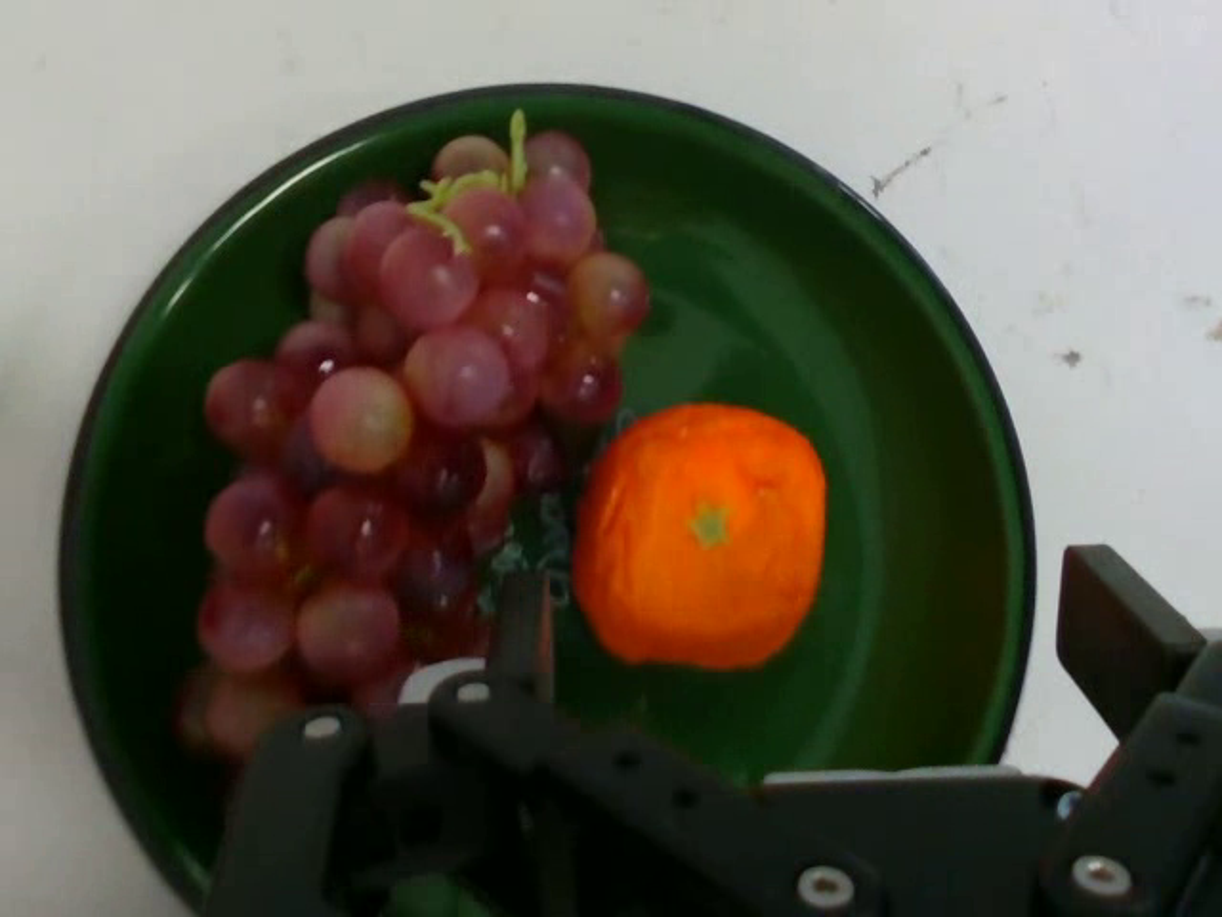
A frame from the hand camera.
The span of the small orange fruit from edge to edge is 5.6 centimeters.
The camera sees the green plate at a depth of 30.3 centimeters.
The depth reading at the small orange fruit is 24.7 centimeters.
